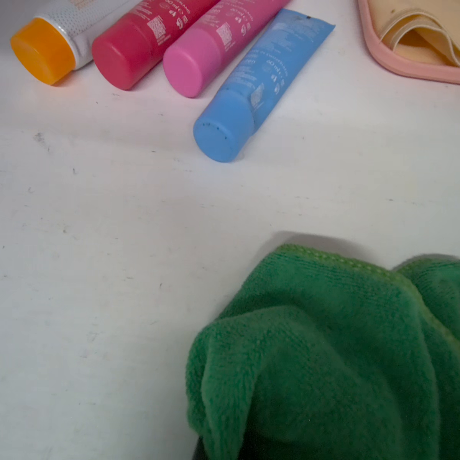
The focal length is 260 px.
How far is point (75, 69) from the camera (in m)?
0.161
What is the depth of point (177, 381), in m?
0.111
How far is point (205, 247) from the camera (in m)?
0.132
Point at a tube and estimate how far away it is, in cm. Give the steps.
Location: (252, 90)
Opposite edges: (237, 66), (280, 98)
Apparent size = √((280 − 237)² + (98 − 66)²) = 54 px
Actual size ≈ 3.1 cm
Depth = focal length × actual size / apparent size = 260 × 3.1 / 54 = 14.9 cm
